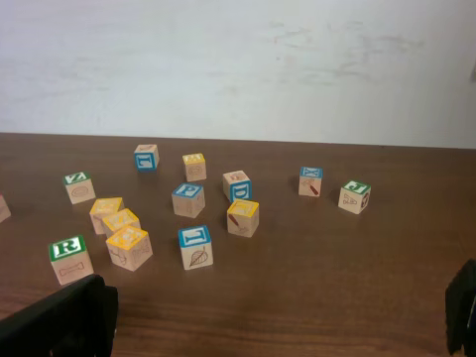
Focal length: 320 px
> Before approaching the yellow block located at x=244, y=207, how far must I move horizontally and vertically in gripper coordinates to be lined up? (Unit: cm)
Left by 2.6 cm; down by 11.7 cm
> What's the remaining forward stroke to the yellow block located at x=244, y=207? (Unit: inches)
Approx. 10.0 in
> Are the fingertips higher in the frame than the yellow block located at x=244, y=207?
No
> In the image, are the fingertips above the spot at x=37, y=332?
Yes
